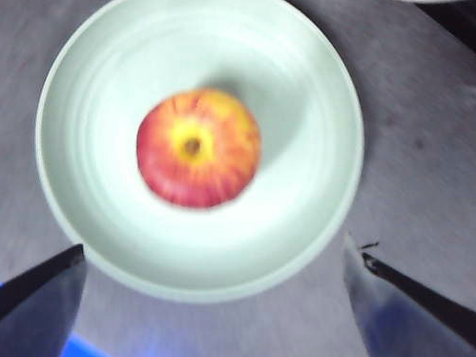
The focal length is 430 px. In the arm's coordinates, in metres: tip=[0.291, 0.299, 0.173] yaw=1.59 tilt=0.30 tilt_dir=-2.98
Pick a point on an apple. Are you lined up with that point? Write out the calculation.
Apple: pixel (198, 138)
Where the gripper would land: (225, 207)
Offset right in the picture ≈ -0.013 m
Offset up in the picture ≈ 0.036 m
Picture right, in the arm's axes = (cos(yaw), sin(yaw)) = (cos(1.59), sin(1.59)) = (-0.019, 1.000)
Picture up, in the arm's axes = (-sin(yaw), cos(yaw)) = (-1.000, -0.019)
Move = offset right × picture right + offset up × picture up = -0.013 × (-0.019, 1.000) + 0.036 × (-1.000, -0.019) = (-0.036, -0.014) m
Target = tip + move = (0.291, 0.299) + (-0.036, -0.014) = (0.255, 0.285) m
Distance to move = √((-0.036)² + (-0.014)²) = 0.039 m
Lined up (within 0.02 m)? 0.039 ≥ 0.02, so no
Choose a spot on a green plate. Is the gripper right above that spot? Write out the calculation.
Green plate: pixel (182, 33)
Where the gripper would land: (225, 207)
Offset right in the picture ≈ -0.029 m
Offset up in the picture ≈ 0.104 m
Picture right, in the arm's axes = (cos(yaw), sin(yaw)) = (cos(1.59), sin(1.59)) = (-0.019, 1.000)
Picture up, in the arm's axes = (-sin(yaw), cos(yaw)) = (-1.000, -0.019)
Move = offset right × picture right + offset up × picture up = -0.029 × (-0.019, 1.000) + 0.104 × (-1.000, -0.019) = (-0.103, -0.031) m
Target = tip + move = (0.291, 0.299) + (-0.103, -0.031) = (0.188, 0.268) m
Distance to move = √((-0.103)² + (-0.031)²) = 0.108 m
Lined up (within 0.02 m)? 0.108 ≥ 0.02, so no
